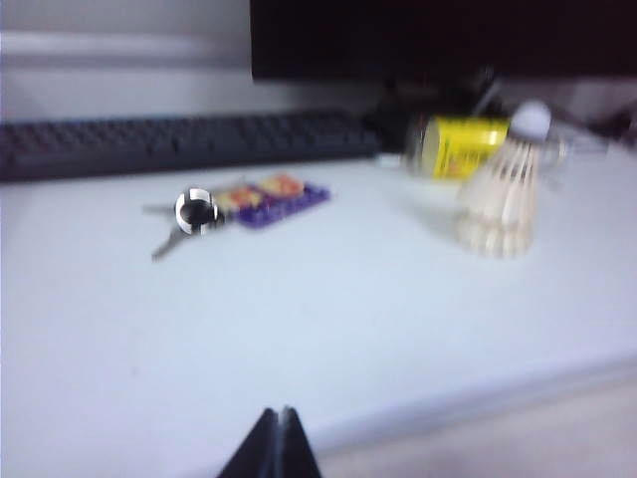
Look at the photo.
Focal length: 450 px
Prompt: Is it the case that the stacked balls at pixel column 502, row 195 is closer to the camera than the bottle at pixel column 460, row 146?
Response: Yes

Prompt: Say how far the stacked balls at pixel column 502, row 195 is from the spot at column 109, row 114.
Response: 46.1 cm

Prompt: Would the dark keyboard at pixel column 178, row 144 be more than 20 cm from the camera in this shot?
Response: Yes

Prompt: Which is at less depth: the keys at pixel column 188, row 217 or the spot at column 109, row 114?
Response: The keys at pixel column 188, row 217

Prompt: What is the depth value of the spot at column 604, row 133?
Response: 69.9 cm

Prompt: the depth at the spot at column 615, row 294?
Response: 32.4 cm

